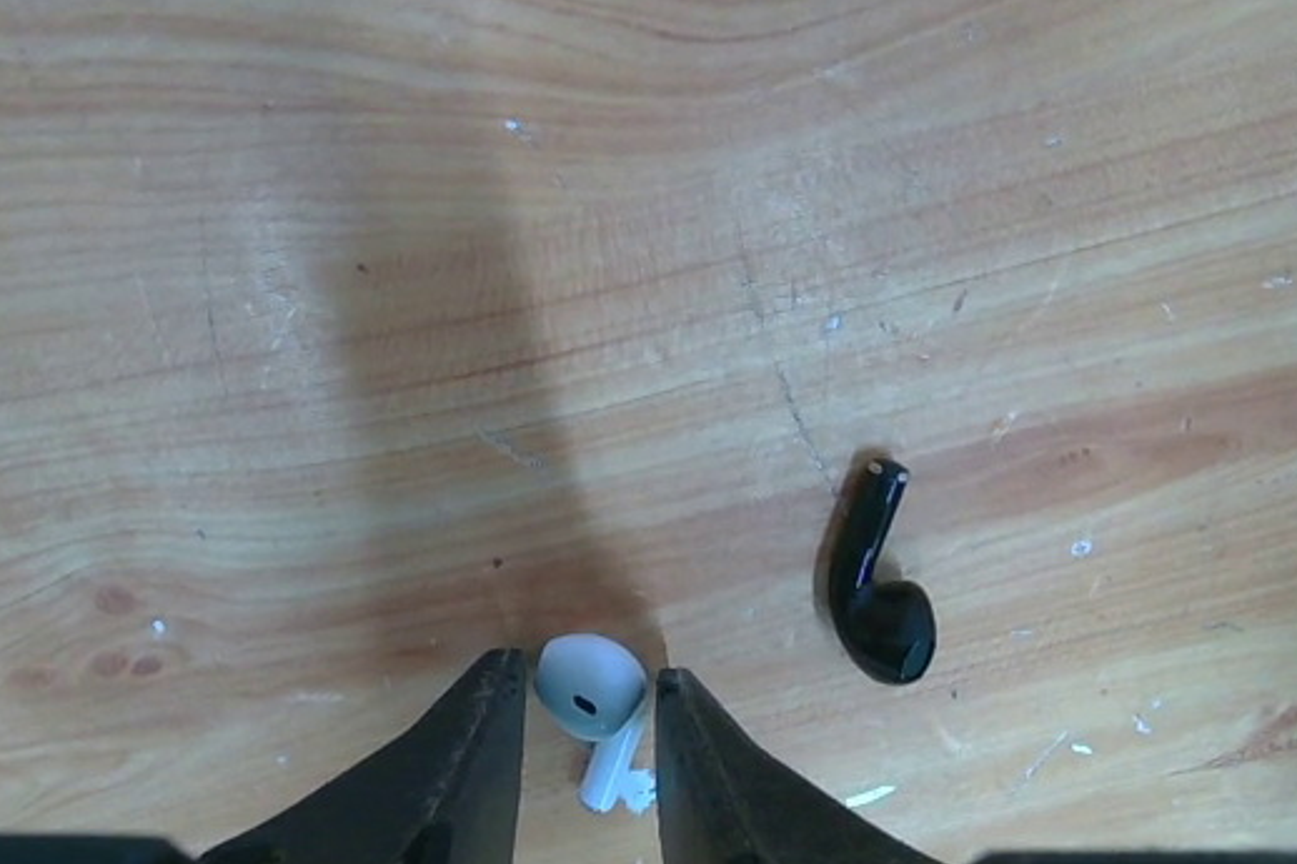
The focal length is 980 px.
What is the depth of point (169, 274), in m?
0.122
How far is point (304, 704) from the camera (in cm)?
15.1
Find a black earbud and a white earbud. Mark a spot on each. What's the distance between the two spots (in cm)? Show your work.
Black earbud: pixel (885, 622), depth ~ 14.2 cm
White earbud: pixel (589, 679), depth ~ 14.8 cm
Difference in the image plane ~ 4.4 cm
Depth difference = 14.8 - 14.2 = 0.6 cm
Straight-line distance = sqrt(difference in the image plane**2 + depth difference**2) = sqrt(4.4**2 + 0.6**2) = 4.4 cm
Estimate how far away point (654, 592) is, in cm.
14.8
